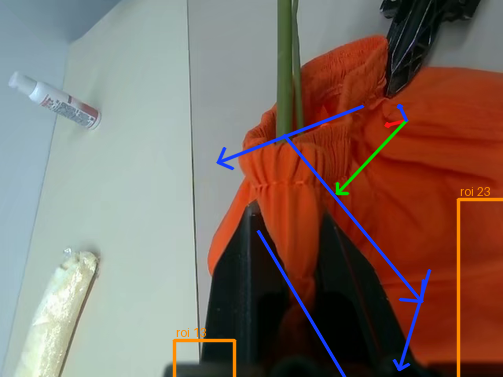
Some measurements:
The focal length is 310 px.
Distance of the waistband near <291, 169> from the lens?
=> The camera sees the waistband near <291, 169> at a depth of 0.066 m.
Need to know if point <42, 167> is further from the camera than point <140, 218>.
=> yes
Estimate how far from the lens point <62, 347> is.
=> The distance from the camera to point <62, 347> is 0.398 m.
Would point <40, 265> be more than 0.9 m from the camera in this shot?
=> no
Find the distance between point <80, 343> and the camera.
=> Judging by eye, point <80, 343> is 0.398 m from the camera.
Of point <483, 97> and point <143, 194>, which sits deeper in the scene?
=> For point <483, 97> versus point <143, 194>, the deeper object is point <143, 194>.
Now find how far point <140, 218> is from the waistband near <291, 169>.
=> The straight-line distance between the waistband near <291, 169> and point <140, 218> is 0.376 m.
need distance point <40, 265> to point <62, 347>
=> The vector from point <40, 265> to point <62, 347> has a length of 0.193 m.
